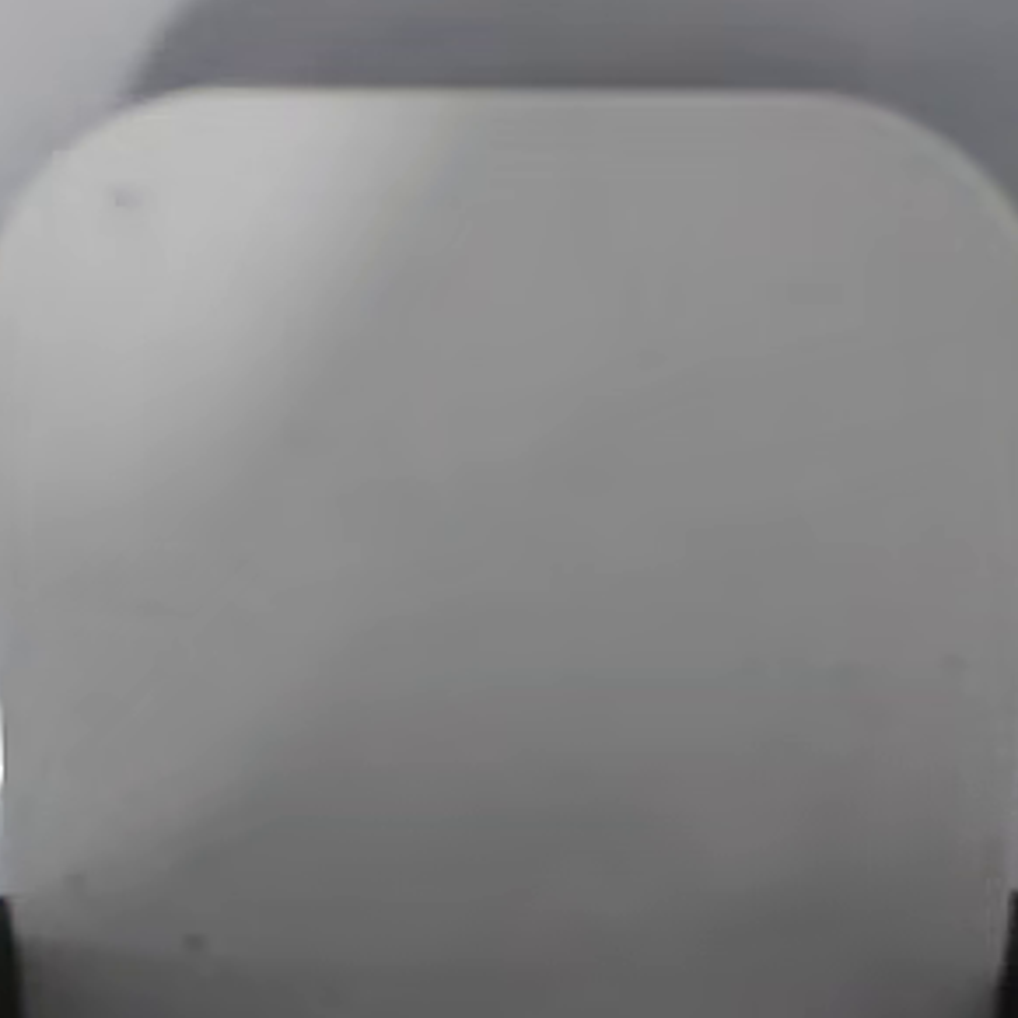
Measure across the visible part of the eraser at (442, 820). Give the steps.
Physical span ≈ 6.0 cm
Opposite edges: (5, 820), (1016, 820)
Span in pixels = 1016 − 5 = 1011 px
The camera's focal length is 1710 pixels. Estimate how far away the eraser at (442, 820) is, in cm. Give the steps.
Distance from the camera = focal length × physical span / span in pixels = 1710 × 6.0 / 1011 = 10.1 cm
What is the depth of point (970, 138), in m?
0.126
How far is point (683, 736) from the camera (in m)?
0.100
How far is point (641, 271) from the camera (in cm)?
9.4
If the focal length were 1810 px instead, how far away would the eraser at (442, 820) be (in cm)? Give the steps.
Distance from the camera = focal length × physical span / span in pixels = 1810 × 6.0 / 1011 = 10.7 cm
